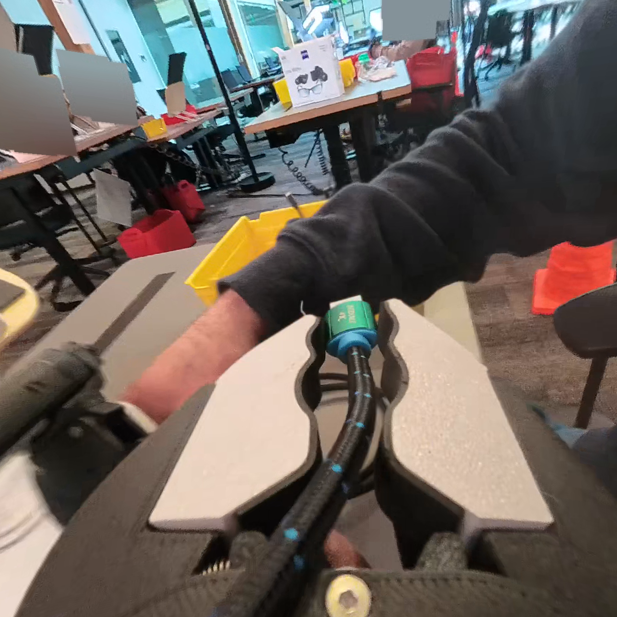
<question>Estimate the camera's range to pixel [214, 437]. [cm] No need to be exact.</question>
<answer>8</answer>
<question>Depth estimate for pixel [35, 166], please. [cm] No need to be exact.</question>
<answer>209</answer>
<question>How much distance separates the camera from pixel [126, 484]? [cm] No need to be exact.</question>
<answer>7</answer>
